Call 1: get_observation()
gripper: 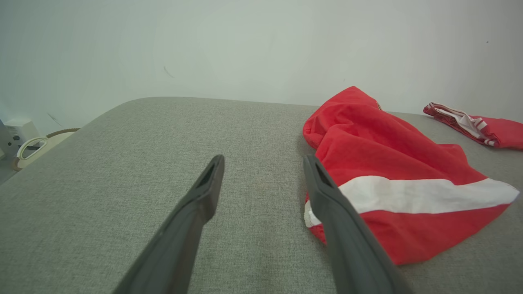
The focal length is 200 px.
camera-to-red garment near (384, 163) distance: 8 in
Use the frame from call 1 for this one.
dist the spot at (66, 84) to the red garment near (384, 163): 34 in
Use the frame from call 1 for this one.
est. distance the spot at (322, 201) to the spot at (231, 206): 6 in
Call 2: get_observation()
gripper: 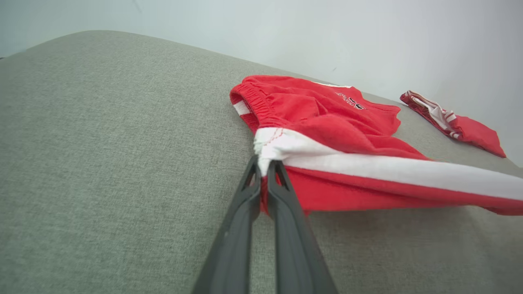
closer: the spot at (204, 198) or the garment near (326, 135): The garment near (326, 135)
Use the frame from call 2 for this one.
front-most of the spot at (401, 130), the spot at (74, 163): The spot at (74, 163)
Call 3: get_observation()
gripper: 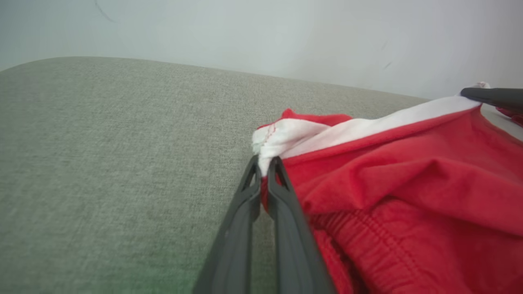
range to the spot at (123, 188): 4 in
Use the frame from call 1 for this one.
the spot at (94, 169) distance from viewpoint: 9 in
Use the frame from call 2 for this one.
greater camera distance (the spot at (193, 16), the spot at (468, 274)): The spot at (193, 16)
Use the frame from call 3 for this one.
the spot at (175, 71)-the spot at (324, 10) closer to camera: The spot at (175, 71)
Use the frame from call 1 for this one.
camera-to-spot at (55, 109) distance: 25 in
